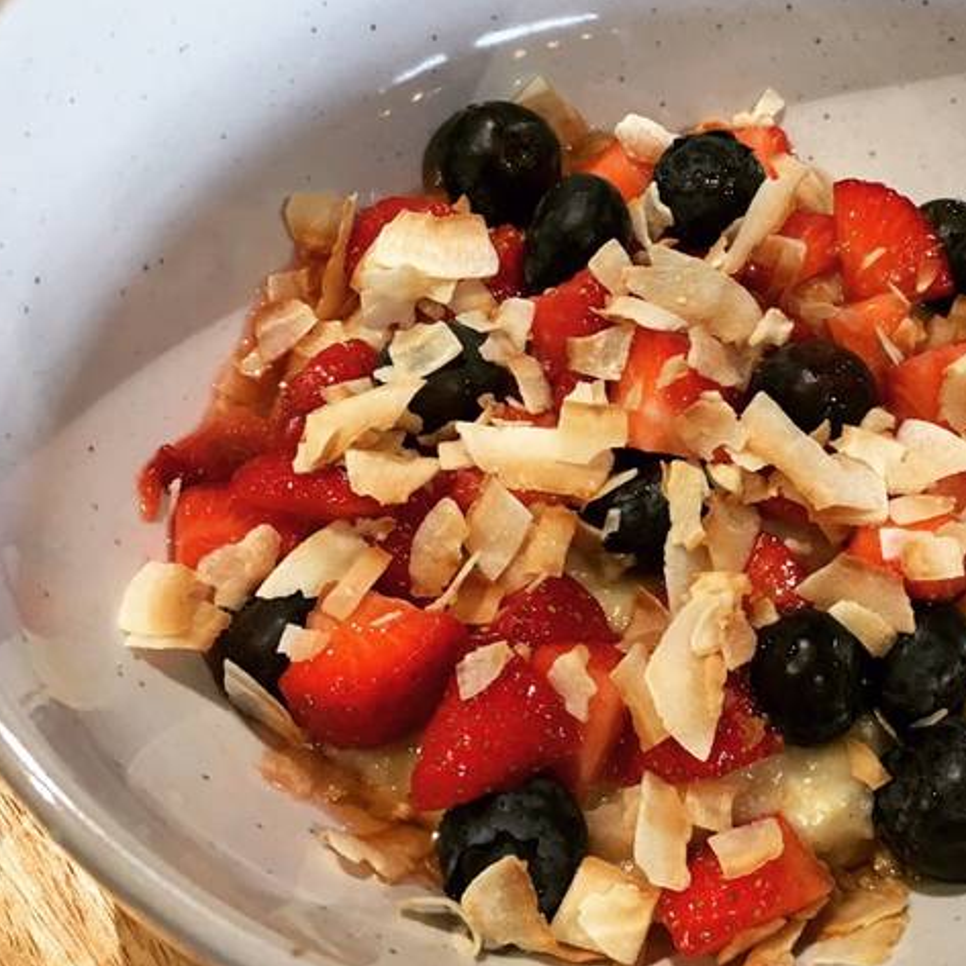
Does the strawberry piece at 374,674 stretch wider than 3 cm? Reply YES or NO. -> NO.
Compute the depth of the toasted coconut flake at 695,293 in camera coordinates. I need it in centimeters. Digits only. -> 28.0
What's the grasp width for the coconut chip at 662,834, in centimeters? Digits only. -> 0.6
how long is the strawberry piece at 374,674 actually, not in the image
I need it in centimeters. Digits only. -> 2.0
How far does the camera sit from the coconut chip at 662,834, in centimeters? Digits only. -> 25.1
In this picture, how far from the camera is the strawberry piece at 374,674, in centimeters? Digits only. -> 25.6
